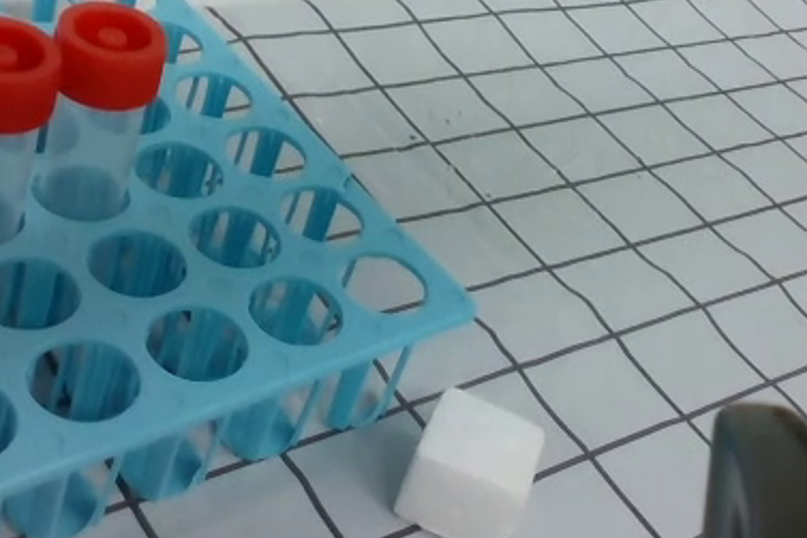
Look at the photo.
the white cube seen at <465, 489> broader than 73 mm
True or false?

false

